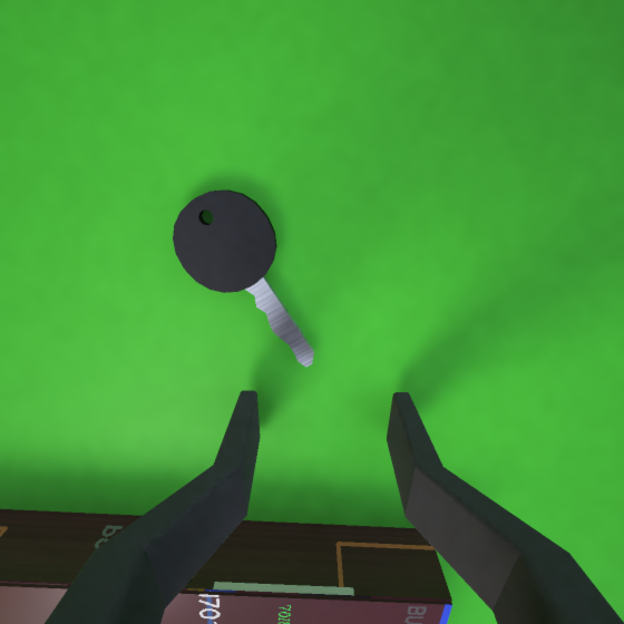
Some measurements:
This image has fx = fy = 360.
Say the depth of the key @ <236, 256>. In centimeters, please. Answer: around 9.9 centimeters
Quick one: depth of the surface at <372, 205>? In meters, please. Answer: around 0.098 meters
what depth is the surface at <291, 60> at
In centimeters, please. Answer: around 8.6 centimeters
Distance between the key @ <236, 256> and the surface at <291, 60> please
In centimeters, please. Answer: around 5.0 centimeters
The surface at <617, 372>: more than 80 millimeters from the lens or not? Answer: yes
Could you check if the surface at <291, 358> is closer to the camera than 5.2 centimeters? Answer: no
